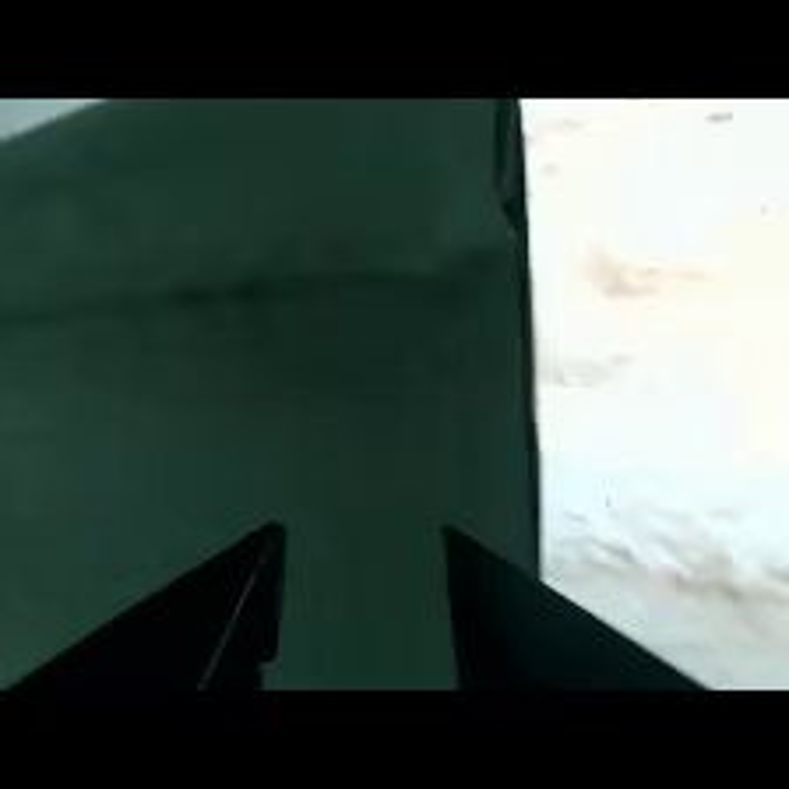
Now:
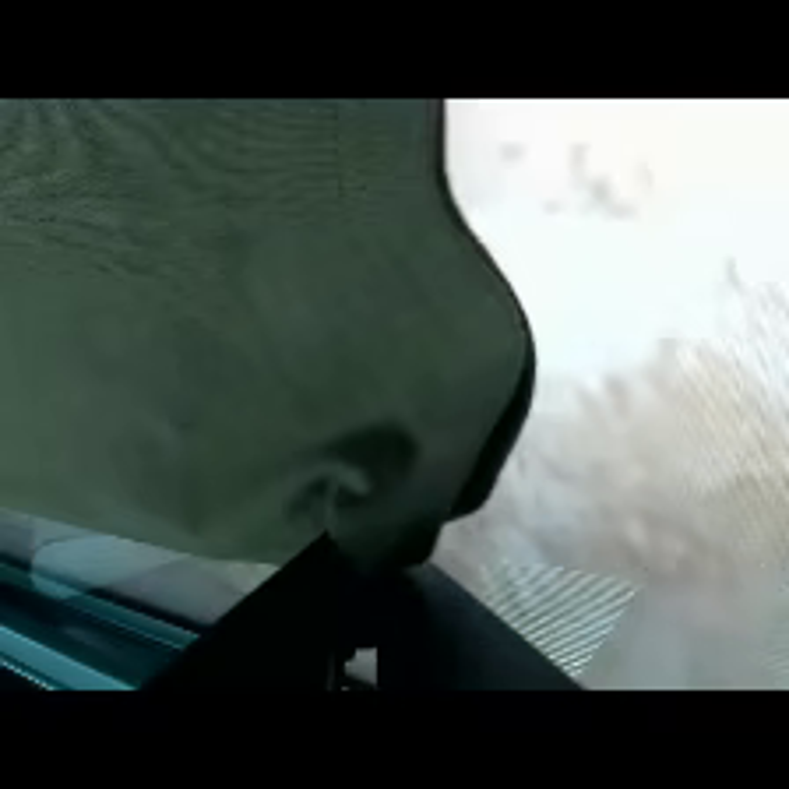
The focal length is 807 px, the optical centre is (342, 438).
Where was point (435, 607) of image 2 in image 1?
on the gripper
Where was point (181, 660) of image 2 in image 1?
on the gripper
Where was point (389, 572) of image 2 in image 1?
on the gripper
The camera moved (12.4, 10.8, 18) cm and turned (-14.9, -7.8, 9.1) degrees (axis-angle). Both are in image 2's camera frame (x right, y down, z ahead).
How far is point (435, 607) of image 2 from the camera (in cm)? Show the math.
Same point in image 1: it moves with the camera, so can't triangulate
Depth ≈ 12.2 cm
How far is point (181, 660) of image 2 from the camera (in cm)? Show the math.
Same point in image 1: it moves with the camera, so can't triangulate
Depth ≈ 10.6 cm
